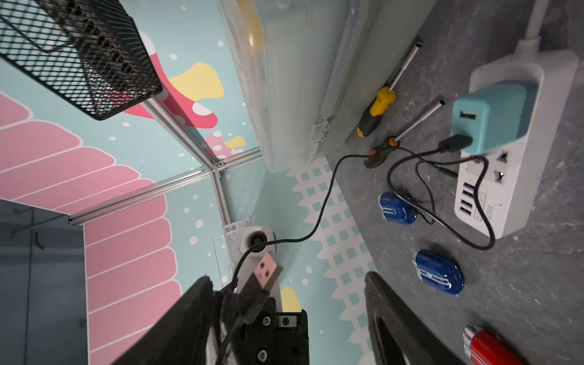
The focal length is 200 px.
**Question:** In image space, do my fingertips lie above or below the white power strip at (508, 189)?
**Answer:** The fingertips appear below the white power strip at (508, 189) in the photo.

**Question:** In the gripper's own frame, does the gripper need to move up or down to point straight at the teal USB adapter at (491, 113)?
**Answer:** Shift up.

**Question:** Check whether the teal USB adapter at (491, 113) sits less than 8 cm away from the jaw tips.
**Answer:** no

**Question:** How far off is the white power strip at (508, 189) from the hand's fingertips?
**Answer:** I estimate 22.3 cm.

